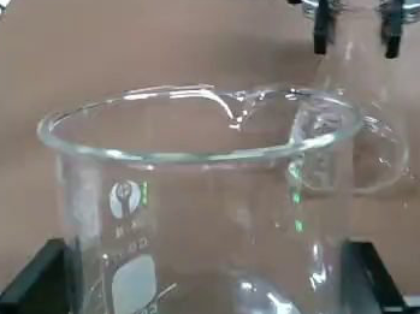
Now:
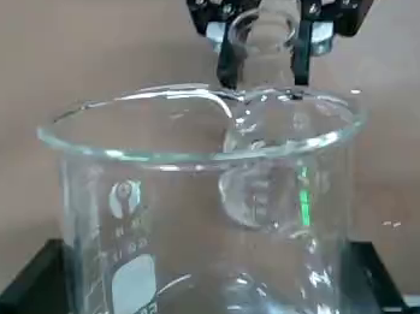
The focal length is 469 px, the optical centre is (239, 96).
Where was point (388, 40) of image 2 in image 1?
out of view
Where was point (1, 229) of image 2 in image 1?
hidden
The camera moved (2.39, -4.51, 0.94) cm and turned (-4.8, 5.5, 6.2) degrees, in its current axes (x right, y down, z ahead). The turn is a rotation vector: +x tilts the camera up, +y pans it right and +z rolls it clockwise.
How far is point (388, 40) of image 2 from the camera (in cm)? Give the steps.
In image 1: out of view, so can't triangulate
Depth ~ 49.4 cm
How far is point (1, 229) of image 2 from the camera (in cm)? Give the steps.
In image 1: hidden, so can't triangulate
Depth ~ 36.3 cm
